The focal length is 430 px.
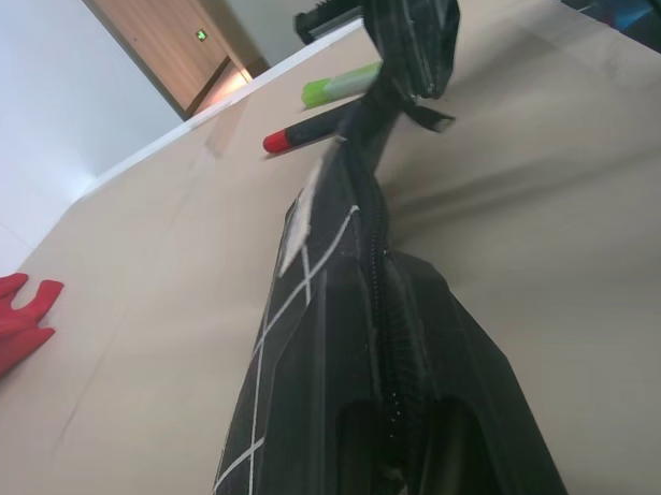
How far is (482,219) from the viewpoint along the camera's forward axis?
19.8cm

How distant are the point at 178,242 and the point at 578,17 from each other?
1.214 feet

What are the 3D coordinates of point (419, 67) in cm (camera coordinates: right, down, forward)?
(3.2, -6.6, 15.3)

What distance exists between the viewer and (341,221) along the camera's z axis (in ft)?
0.38

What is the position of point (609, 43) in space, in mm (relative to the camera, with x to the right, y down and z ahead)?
(168, -123, 250)

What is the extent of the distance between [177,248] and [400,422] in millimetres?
362

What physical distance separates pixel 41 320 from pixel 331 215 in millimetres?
487

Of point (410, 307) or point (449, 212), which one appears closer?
point (410, 307)

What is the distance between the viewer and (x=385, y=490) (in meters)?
0.06

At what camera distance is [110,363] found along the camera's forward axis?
31.4cm

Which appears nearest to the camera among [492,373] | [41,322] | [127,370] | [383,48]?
[492,373]

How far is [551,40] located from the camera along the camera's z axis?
289mm

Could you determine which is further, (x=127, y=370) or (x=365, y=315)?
(x=127, y=370)

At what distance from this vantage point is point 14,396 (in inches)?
14.52

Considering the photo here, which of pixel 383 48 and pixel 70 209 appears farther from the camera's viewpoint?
pixel 70 209

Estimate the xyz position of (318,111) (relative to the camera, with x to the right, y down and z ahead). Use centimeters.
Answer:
(-1.2, -14.3, 44.3)

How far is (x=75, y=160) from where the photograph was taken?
85.5 centimetres

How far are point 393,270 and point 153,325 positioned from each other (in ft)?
0.93

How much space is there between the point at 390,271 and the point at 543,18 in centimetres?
33.2

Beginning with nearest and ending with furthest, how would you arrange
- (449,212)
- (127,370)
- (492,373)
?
(492,373) → (449,212) → (127,370)

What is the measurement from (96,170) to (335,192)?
36.16 inches

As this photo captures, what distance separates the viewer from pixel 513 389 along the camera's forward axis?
0.06 metres

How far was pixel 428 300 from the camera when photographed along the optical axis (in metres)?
0.07
